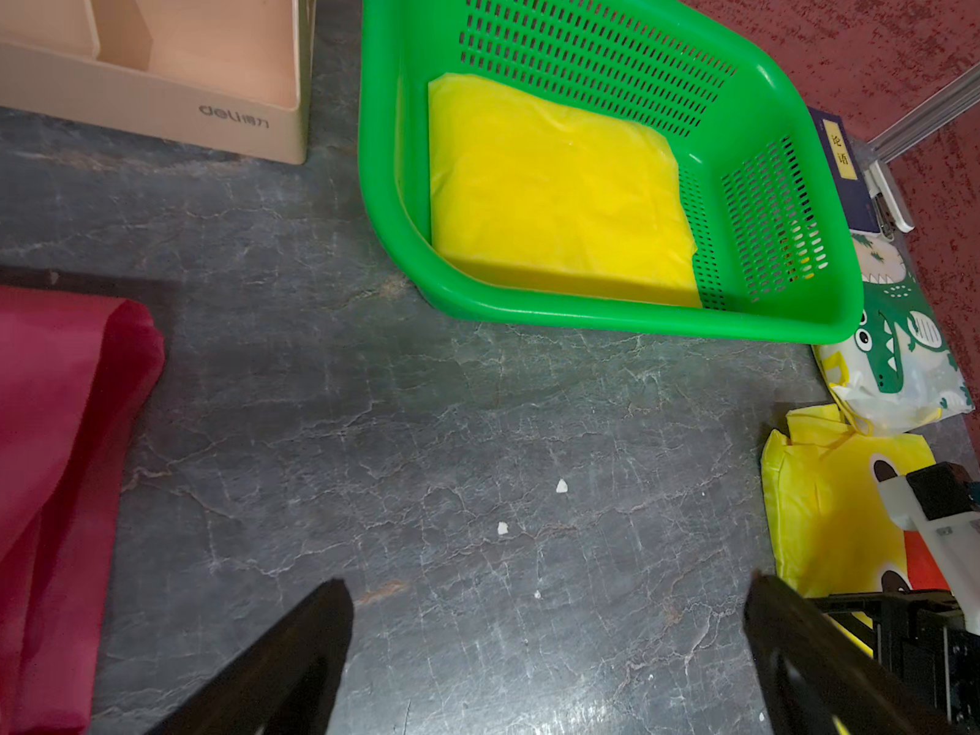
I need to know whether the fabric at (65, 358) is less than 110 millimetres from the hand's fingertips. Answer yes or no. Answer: No.
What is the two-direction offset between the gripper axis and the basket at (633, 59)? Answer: Right 7.0 centimetres; up 14.5 centimetres.
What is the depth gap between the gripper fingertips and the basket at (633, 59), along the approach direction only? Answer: About 34.7 centimetres.
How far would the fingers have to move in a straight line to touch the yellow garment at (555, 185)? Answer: About 28.5 centimetres.
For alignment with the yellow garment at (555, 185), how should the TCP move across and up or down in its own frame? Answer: Right 0.5 centimetres; up 6.0 centimetres.
